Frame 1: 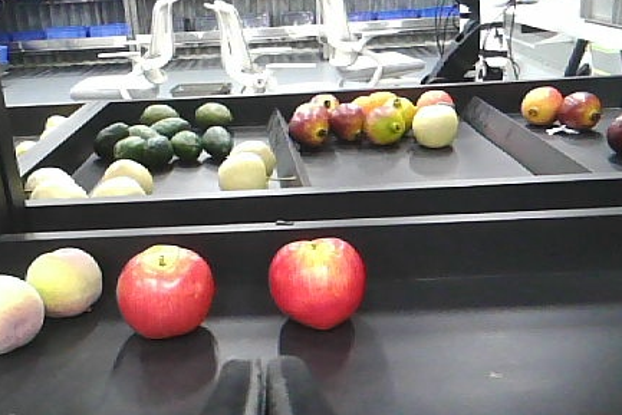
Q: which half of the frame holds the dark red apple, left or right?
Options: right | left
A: left
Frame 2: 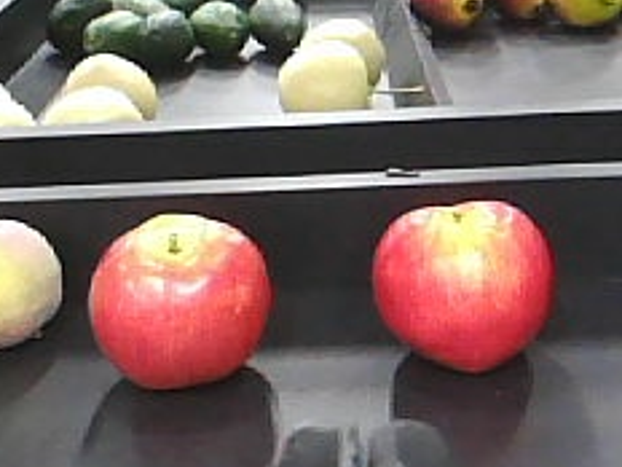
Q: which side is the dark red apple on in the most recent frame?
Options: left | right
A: right
